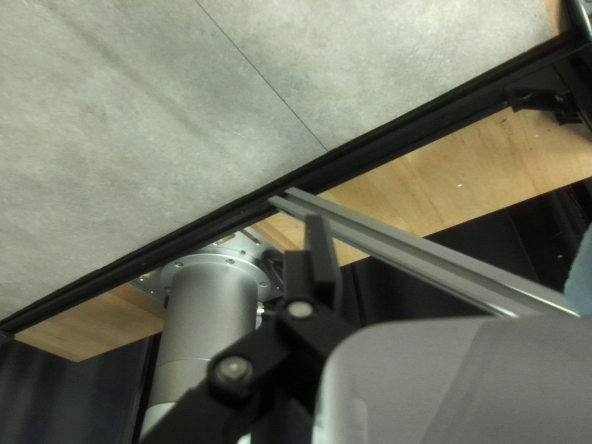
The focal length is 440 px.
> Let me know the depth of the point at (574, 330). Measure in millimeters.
About 83mm.
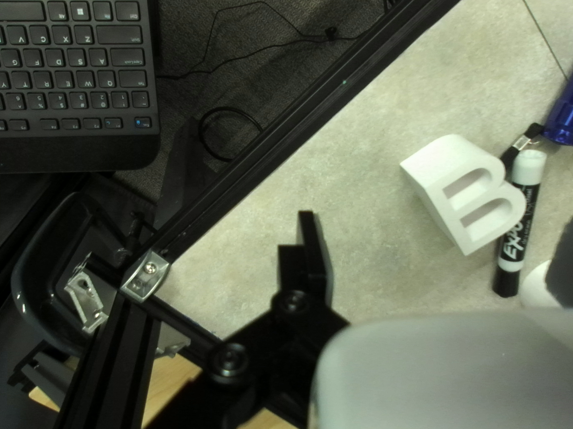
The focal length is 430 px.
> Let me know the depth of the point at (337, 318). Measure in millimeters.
About 102mm.
